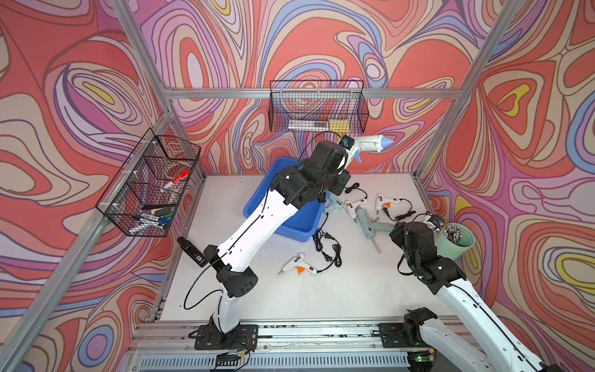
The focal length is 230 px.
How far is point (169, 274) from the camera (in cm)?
93.1
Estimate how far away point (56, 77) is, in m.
0.525
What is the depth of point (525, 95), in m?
0.674
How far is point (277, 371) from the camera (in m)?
0.693
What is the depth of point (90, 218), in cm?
60.4
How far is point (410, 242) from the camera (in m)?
0.598
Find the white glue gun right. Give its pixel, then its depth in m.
(397, 207), 1.090 m
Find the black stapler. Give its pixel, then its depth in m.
(186, 244), 0.937 m
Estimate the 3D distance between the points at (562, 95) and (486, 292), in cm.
65.7
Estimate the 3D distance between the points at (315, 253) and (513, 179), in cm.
70.8
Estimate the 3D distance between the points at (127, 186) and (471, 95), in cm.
126.9
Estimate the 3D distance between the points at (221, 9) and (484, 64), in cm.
93.1
